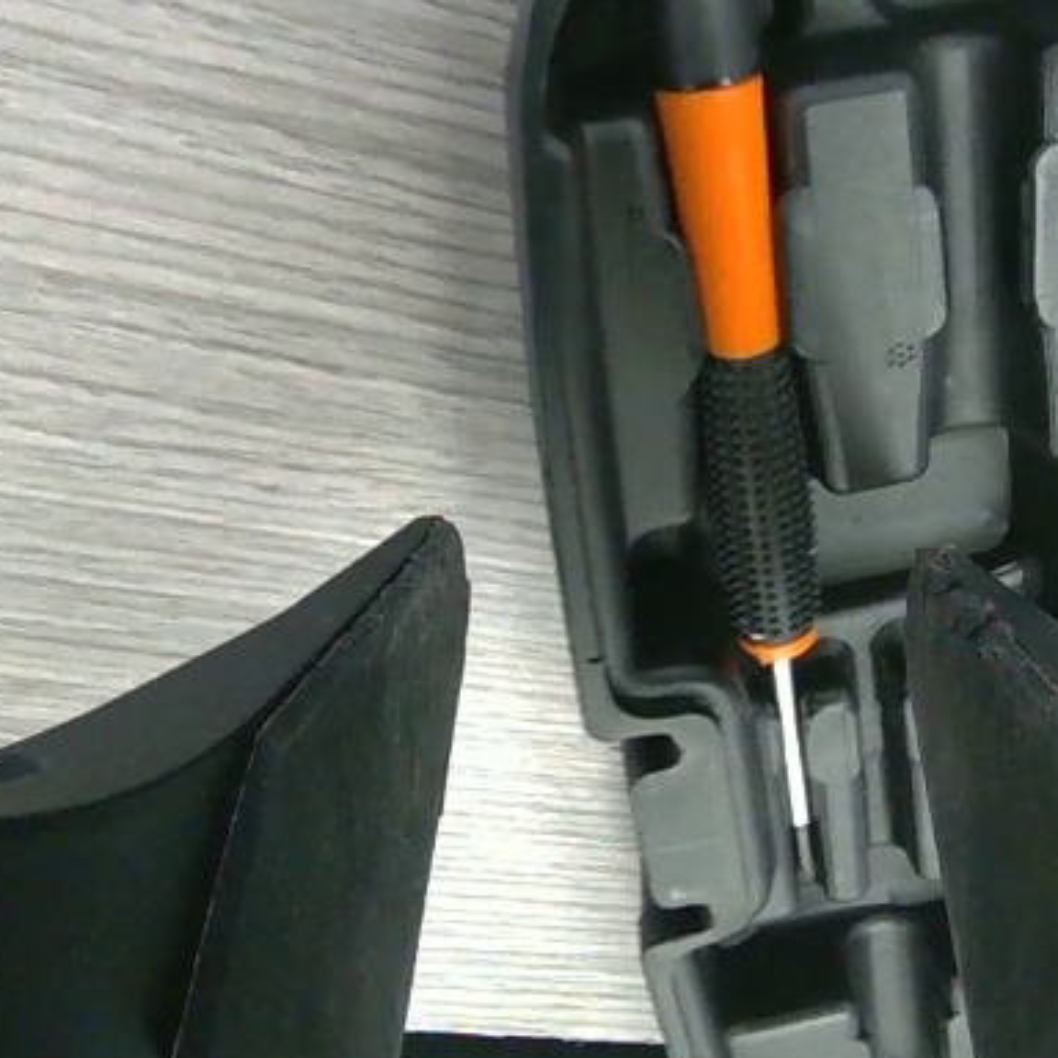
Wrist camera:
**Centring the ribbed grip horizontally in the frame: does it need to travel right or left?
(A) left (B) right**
(A) left

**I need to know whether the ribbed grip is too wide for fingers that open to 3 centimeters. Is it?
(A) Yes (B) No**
(B) No

